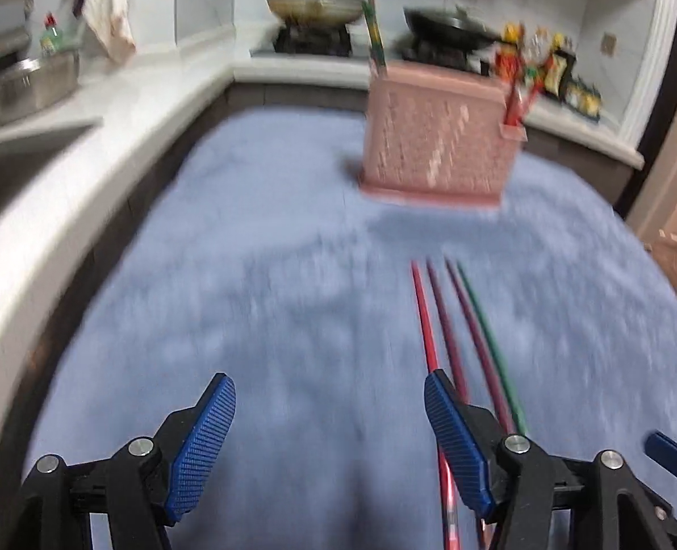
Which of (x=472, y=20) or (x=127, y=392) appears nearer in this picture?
(x=127, y=392)

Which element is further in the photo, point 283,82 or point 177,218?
point 283,82

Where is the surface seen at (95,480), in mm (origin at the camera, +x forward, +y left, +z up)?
(59, 60, -51)

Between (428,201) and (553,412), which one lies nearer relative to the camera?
(553,412)

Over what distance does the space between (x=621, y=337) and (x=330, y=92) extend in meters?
0.768

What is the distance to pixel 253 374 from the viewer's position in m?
0.214

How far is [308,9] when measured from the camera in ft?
2.473

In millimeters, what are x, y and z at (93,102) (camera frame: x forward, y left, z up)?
(478, 456, 329)

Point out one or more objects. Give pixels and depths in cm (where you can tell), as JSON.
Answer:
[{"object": "metal pot", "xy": [28, 83]}, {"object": "pink slotted holder", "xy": [434, 141], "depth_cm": 34.5}, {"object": "blue cloth", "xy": [240, 267], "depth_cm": 28.4}]

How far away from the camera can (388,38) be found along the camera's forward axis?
44.48 inches

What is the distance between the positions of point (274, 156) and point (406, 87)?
20.7cm

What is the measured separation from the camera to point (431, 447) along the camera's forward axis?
0.640 ft

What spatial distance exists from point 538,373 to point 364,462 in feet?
0.522

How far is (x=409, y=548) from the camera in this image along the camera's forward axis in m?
0.149

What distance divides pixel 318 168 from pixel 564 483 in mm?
418

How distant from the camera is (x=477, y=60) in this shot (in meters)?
0.993

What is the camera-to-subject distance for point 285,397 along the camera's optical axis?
20.7cm

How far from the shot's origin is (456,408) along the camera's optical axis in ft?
0.306
